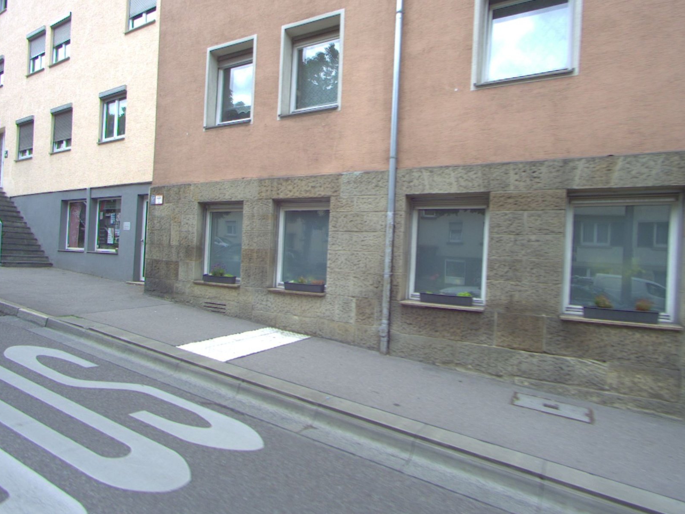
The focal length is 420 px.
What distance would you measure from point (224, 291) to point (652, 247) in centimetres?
665

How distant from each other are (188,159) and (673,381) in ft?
28.1

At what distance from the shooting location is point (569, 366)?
17.1 feet

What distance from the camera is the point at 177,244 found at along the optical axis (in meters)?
8.63

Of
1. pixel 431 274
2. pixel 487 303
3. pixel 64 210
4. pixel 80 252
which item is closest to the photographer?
pixel 487 303

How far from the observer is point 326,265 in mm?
7315

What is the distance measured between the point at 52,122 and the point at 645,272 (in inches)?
631

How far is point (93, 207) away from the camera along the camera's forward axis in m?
12.1

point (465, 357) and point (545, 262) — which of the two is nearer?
point (545, 262)

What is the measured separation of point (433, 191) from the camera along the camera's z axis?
243 inches

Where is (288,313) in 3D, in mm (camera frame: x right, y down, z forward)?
(-933, 941, 7251)

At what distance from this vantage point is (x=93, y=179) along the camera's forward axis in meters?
12.0

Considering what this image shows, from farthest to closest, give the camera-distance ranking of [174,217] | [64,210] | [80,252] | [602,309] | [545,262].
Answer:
[64,210] → [80,252] → [174,217] → [545,262] → [602,309]

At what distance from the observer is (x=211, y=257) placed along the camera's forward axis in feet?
28.3

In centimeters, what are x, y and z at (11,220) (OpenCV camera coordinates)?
(-1117, -117, 1404)

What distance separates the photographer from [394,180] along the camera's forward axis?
637 centimetres

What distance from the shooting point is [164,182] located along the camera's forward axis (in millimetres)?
9033

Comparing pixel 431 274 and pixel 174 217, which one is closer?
pixel 431 274

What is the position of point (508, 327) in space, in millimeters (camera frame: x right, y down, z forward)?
(2176, 896, 5577)

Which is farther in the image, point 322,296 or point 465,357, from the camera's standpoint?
point 322,296

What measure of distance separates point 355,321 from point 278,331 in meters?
1.42

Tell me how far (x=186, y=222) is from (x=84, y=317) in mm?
2606

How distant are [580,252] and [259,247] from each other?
5.03 metres
